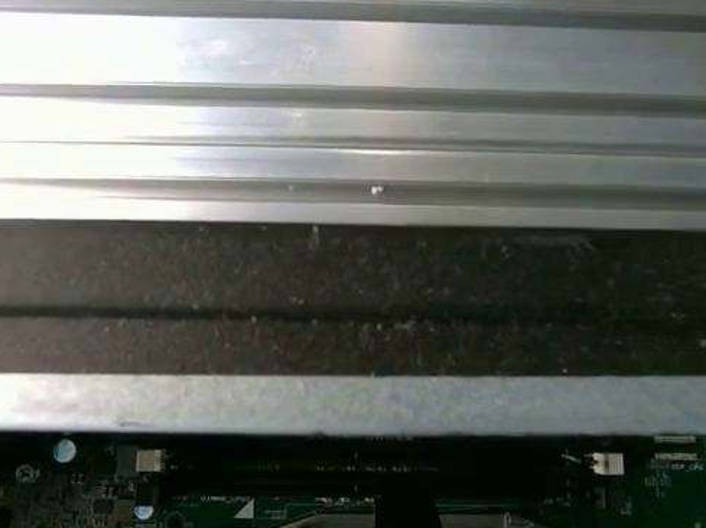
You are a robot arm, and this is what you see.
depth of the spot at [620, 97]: 236 mm
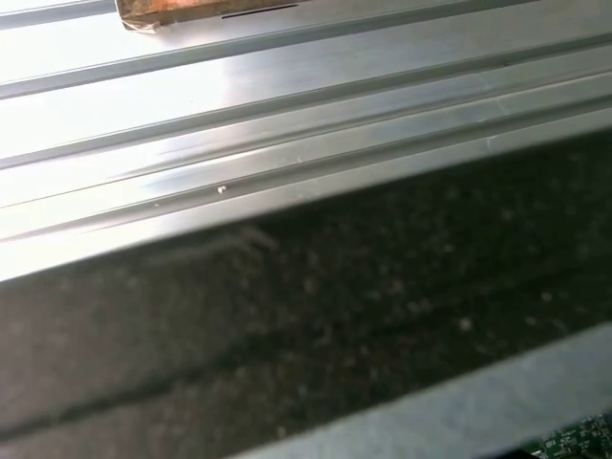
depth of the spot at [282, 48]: 212 mm
